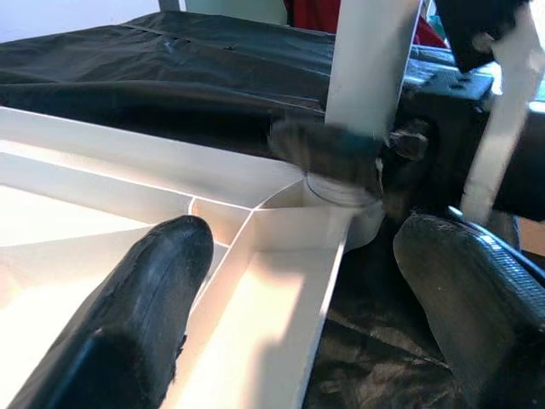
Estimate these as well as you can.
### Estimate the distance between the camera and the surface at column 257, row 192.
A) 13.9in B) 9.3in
B

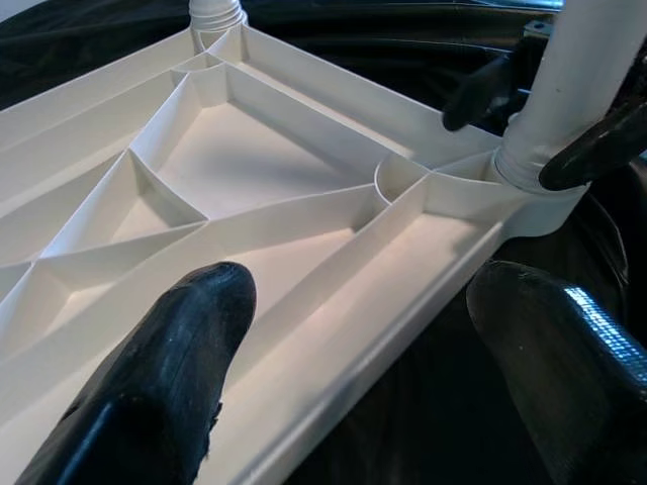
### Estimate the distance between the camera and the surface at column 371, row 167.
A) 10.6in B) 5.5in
A

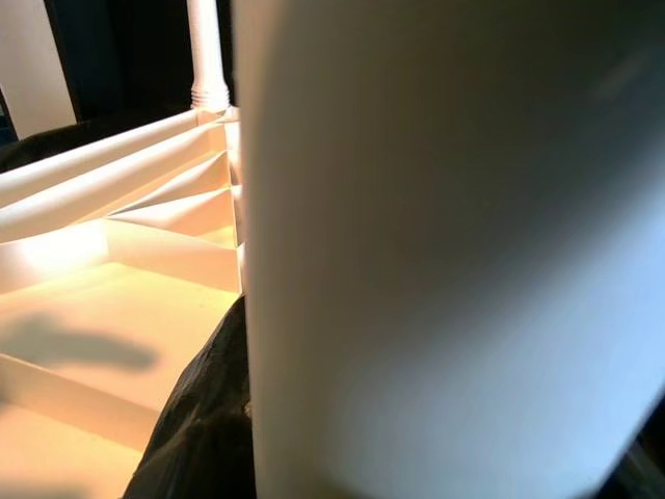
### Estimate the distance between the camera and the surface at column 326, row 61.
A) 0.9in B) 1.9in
B

